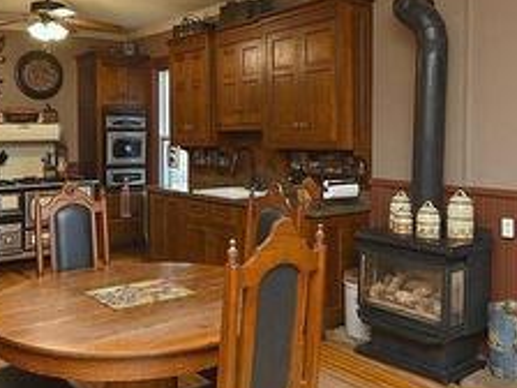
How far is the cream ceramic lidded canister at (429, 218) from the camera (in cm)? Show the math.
Edge pixels: (428, 200), (428, 241)
Physical size ≈ 23.7 cm
Size in pixels = 241 - 200 = 41 px
Focal length ≈ 560 px
Distance from the camera = focal length × physical size / size in pixels = 560 × 23.7 / 41 = 323.7 cm
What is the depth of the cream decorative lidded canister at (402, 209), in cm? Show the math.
Edge pixels: (402, 189), (400, 235)
Physical size ≈ 28.5 cm
Size in pixels = √((402 - 400)² + (235 - 189)²) = 46 px
Distance from the camera = focal length × physical size / size in pixels = 560 × 28.5 / 46 = 347.0 cm
